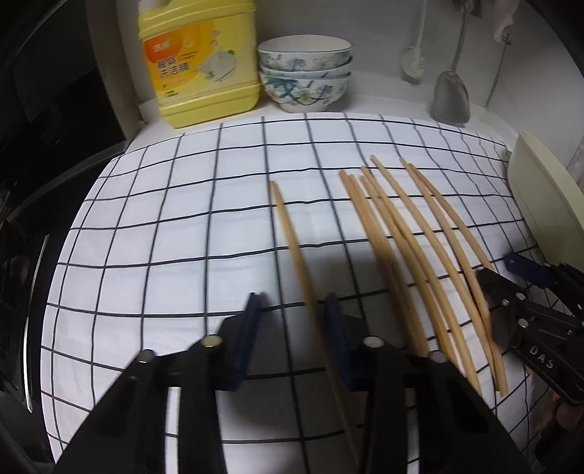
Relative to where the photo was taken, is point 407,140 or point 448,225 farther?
point 407,140

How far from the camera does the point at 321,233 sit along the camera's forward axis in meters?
0.15

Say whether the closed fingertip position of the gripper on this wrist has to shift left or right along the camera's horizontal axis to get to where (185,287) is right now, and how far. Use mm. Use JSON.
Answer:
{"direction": "left", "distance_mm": 69}

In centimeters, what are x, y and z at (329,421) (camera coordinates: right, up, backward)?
(2.0, -9.4, -9.0)

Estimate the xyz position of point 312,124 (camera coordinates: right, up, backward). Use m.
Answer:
(0.022, 0.130, -0.219)

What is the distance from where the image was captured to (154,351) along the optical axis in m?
0.11

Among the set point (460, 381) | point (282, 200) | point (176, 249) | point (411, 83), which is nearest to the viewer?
point (460, 381)

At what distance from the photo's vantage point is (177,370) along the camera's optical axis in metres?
0.06

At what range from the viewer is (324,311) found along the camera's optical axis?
11.5cm

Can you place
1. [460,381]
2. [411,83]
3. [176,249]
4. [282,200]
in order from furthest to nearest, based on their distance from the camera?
1. [411,83]
2. [282,200]
3. [176,249]
4. [460,381]

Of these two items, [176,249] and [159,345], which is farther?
[176,249]

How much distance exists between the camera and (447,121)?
0.28m

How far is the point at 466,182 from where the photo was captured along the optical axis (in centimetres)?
19.5

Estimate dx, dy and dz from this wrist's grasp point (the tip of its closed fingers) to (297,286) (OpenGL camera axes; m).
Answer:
(0.003, 0.009, -0.003)

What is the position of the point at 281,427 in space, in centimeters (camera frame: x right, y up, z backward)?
(-0.5, -9.7, -8.8)

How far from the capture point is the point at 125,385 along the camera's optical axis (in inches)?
1.90

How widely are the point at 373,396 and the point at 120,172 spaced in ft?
0.95

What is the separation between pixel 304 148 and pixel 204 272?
14.7 cm

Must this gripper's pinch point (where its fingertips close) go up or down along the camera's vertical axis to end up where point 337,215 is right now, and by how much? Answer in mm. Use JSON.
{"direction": "up", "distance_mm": 56}

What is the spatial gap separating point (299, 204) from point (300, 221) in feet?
0.05

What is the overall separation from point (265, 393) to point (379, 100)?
420 mm

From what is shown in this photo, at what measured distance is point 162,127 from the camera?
262 millimetres

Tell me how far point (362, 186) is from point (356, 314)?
0.11 metres

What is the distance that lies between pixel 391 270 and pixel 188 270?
0.14 m

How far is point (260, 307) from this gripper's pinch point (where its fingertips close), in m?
0.02

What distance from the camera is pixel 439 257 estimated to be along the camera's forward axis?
14.3cm

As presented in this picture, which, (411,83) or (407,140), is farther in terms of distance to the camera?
(411,83)
